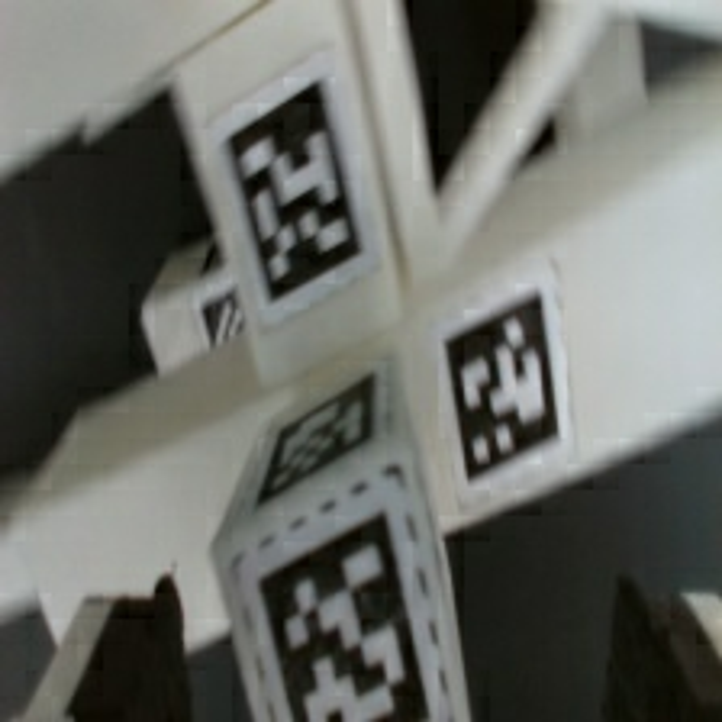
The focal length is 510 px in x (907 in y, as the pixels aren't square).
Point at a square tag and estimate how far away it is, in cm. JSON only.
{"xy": [288, 146], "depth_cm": 9.3}
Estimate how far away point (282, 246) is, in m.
0.098
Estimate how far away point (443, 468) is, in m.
0.108
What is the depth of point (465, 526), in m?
0.229
